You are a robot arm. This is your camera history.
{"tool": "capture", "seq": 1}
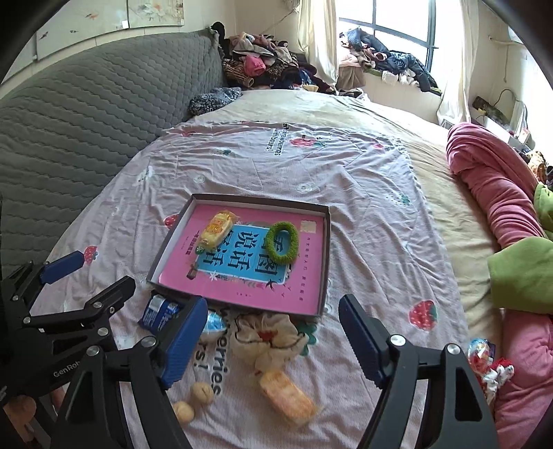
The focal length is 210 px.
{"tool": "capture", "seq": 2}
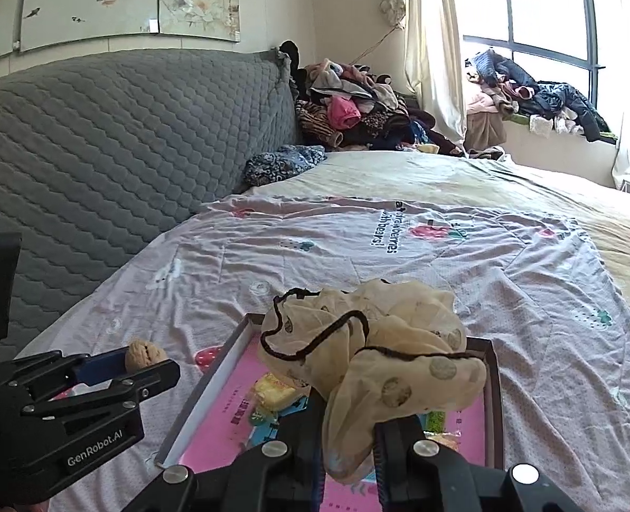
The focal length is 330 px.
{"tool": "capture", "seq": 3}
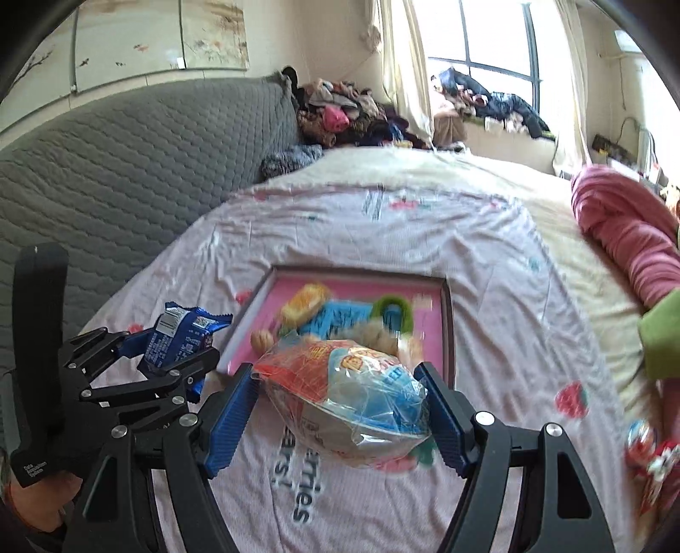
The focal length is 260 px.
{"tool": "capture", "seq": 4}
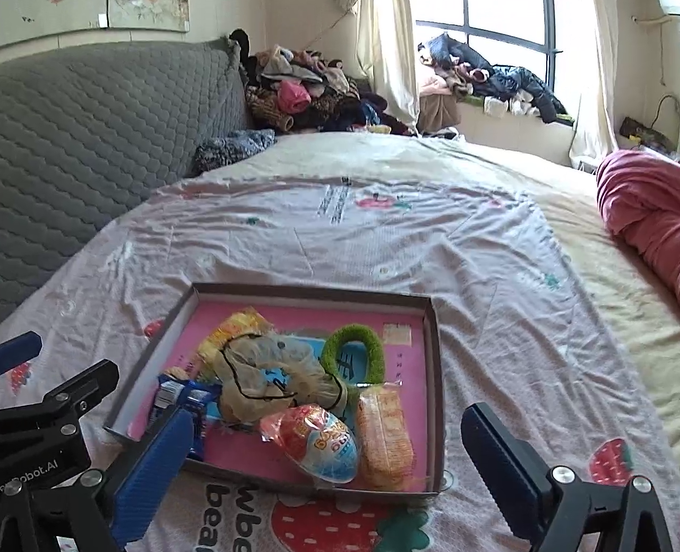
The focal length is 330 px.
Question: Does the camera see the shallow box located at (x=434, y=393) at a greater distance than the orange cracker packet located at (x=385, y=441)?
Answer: Yes

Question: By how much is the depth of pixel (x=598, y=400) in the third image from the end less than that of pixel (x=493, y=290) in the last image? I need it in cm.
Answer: 17.6 cm

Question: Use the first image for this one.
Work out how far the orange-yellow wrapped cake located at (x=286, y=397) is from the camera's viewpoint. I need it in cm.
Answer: 20.9 cm

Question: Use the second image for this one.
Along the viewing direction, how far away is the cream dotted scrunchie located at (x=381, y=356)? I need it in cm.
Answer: 8.7 cm

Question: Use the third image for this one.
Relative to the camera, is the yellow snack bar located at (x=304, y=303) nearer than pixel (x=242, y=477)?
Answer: No

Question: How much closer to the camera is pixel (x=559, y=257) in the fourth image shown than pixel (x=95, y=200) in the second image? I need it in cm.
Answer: 15.9 cm

